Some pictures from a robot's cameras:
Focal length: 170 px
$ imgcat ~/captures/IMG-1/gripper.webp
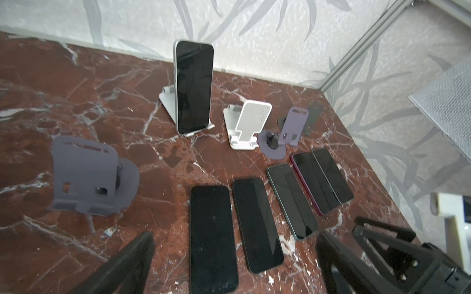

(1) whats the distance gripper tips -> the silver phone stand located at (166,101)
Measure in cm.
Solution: 32.7
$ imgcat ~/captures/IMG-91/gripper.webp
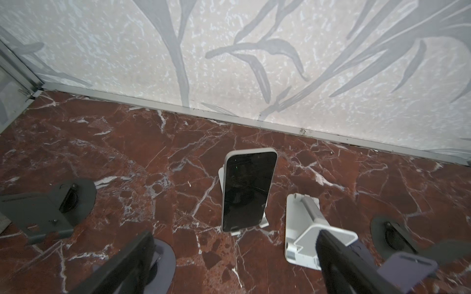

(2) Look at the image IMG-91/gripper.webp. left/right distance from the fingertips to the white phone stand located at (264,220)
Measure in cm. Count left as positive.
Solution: -5.5
